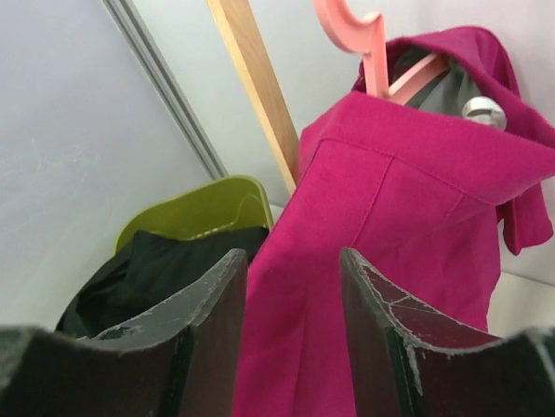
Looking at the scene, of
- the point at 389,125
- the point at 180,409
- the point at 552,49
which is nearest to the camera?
the point at 180,409

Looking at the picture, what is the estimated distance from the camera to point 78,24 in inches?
24.50

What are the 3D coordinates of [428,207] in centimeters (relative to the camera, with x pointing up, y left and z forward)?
(0.1, -8.0, 21.0)

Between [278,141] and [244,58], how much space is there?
0.070 meters

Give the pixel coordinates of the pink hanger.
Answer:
[376,55]

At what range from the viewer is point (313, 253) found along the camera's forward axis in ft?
0.693

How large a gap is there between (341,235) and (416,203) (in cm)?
4.3

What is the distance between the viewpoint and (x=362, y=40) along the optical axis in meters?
0.202

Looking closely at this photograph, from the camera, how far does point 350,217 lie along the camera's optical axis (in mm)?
210

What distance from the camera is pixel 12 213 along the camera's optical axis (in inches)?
24.18

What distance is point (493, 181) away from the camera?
0.204 metres

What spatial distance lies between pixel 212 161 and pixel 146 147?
0.497 ft

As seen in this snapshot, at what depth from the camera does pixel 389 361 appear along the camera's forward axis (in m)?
0.069

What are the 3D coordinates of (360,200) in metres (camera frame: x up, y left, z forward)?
(0.004, -0.044, 0.209)

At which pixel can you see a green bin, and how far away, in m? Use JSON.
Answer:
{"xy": [203, 209], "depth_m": 0.762}

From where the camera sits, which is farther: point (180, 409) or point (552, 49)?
point (552, 49)

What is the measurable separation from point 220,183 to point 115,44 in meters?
0.286

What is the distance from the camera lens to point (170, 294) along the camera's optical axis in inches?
20.93

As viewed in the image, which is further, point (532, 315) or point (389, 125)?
point (532, 315)

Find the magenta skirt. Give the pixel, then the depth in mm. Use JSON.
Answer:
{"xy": [407, 199], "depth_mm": 209}
